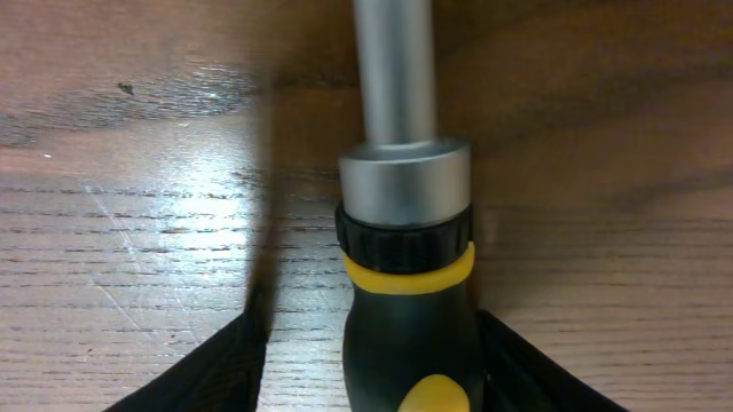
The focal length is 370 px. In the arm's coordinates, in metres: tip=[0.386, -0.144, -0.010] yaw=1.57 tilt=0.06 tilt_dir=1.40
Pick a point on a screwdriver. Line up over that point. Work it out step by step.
Screwdriver: at (414, 367)
Spot straight below the gripper: (361, 331)
Offset right in the picture ~ 0.008 m
Offset up in the picture ~ 0.018 m (measured parallel to the ground, though from here the point appears below the landing spot)
Picture right, in the arm's axes = (cos(yaw), sin(yaw)) = (cos(1.57), sin(1.57)) = (0.001, 1.000)
Picture up, in the arm's axes = (-sin(yaw), cos(yaw)) = (-1.000, 0.001)
Move = offset right * picture right + offset up * picture up = 0.008 * (0.001, 1.000) + 0.018 * (-1.000, 0.001) = (-0.018, 0.008) m
Goal = tip + move = (0.386, -0.144) + (-0.018, 0.008) = (0.368, -0.136) m
Length of the move = sqrt((-0.018)**2 + 0.008**2) = 0.01970 m
Lined up before moving (within 0.02 m)? 0.01970 < 0.02, so yes
